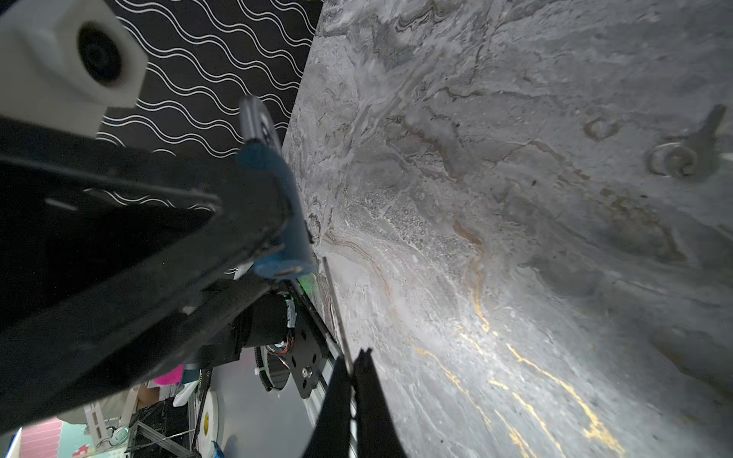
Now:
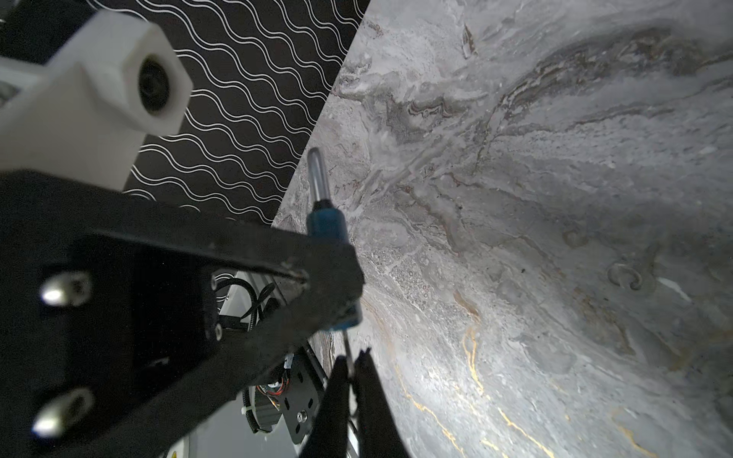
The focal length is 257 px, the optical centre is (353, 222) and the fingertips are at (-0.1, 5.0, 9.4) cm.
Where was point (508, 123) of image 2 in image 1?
[513, 6]
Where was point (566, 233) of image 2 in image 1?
[589, 125]
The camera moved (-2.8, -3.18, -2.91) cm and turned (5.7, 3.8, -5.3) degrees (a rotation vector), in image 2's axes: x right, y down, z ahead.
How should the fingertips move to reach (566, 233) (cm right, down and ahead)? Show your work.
In image 1: (589, 125)
Lens distortion: small, but non-square pixels can throw off triangulation
Depth by eye ≈ 18.6 cm
Right of the camera = (x - centre x) · depth / focal length = (566 - 353) · 18.6 / 257 = 15.4 cm
Down from the camera = (y - centre y) · depth / focal length = (233 - 222) · 18.6 / 257 = 0.8 cm
From the fingertips = (right, down, depth) - fingertips = (15.4, 0.8, 18.6) - (-0.1, 5.0, 9.4) = (15.5, -4.2, 9.2) cm
Between the fingers? no
